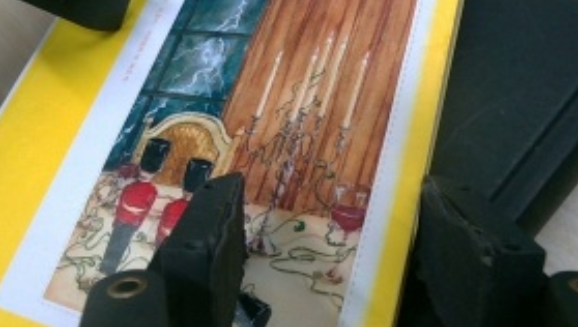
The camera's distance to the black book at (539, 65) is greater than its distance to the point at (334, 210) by 1.2 inches.
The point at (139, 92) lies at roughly 5.6 inches from the camera.
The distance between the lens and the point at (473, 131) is 4.9 inches.
